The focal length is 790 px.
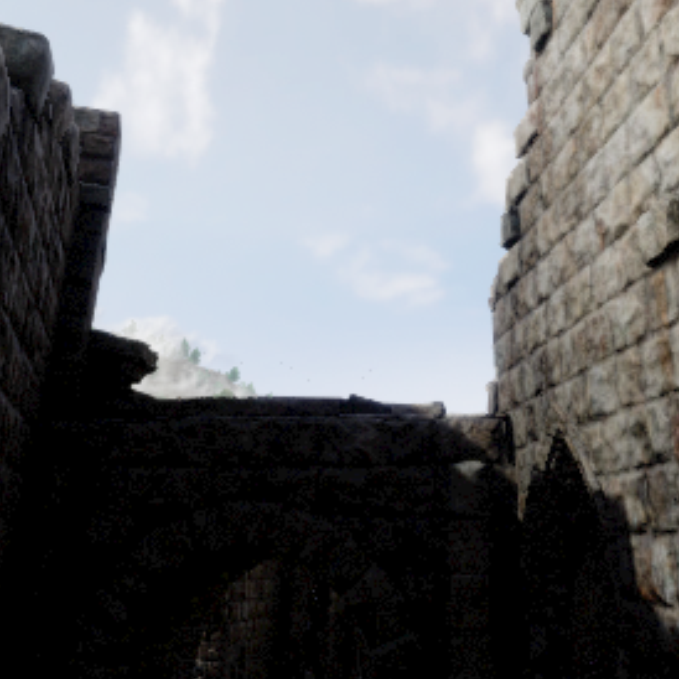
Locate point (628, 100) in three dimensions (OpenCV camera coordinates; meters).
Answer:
(2.14, -1.76, 5.58)

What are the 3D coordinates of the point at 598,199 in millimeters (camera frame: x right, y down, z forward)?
(2059, -1112, 6036)

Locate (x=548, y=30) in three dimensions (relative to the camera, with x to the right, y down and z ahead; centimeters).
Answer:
(203, -296, 729)

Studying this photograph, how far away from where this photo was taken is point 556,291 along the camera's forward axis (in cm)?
687

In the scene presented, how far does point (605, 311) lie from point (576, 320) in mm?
573

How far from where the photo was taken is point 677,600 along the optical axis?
4638mm

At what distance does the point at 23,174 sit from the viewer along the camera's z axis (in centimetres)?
587

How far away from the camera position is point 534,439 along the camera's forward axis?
23.8 feet

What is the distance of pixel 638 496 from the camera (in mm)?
5188

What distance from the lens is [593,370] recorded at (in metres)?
5.99

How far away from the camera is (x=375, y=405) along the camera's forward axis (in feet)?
27.7

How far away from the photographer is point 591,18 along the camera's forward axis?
6346 millimetres

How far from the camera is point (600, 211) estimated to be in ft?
19.6
